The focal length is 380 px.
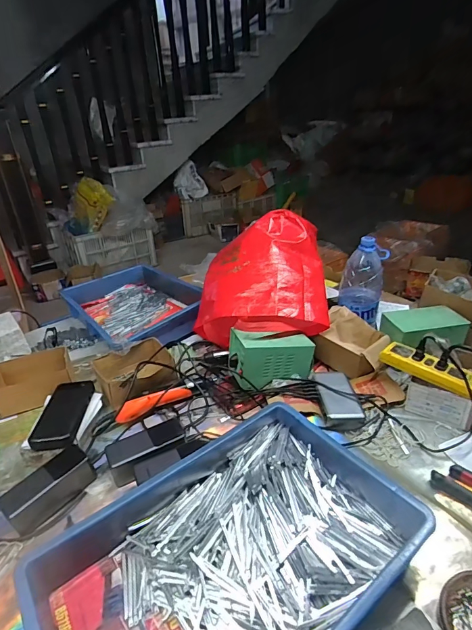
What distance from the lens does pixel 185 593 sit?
1.522 ft

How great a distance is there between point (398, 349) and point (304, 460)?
1.022ft

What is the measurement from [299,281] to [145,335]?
1.257 feet

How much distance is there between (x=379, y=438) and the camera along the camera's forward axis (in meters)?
0.681

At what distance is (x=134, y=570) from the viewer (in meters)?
0.498

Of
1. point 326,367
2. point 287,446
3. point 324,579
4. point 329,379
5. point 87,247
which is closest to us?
point 324,579

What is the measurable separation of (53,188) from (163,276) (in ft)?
5.978

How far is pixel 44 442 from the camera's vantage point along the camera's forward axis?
25.33 inches

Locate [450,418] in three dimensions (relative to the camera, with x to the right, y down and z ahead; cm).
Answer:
(39.1, 18.9, 69.3)

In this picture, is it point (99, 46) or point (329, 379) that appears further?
point (99, 46)

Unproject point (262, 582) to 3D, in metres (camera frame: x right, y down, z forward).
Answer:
(0.032, 0.315, 0.450)

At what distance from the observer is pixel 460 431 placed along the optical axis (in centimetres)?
69.1

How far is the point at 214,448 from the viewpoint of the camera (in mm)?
607

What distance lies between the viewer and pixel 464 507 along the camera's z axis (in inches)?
22.14

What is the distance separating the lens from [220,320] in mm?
839

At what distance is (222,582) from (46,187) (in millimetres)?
2649

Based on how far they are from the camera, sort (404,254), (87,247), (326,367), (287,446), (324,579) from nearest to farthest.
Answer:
(324,579), (287,446), (326,367), (404,254), (87,247)

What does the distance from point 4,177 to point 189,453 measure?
2.316 meters

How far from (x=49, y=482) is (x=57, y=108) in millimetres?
2485

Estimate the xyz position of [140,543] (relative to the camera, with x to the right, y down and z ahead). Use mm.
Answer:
(-131, 312, 521)

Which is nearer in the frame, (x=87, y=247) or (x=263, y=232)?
(x=263, y=232)

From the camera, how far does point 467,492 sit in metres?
0.573

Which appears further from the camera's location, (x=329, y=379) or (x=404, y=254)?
(x=404, y=254)
